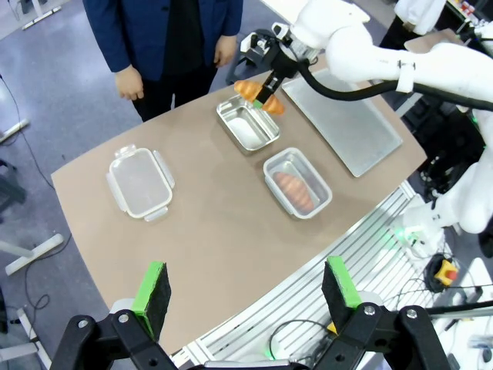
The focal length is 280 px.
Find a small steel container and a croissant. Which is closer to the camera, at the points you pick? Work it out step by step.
Small steel container: pixel (250, 127), depth ≈ 84.8 cm
Croissant: pixel (249, 89), depth ≈ 67.1 cm
Depths: 67.1 < 84.8
Answer: croissant
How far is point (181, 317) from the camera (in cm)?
62.3
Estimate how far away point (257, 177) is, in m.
0.790
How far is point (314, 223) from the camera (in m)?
0.770
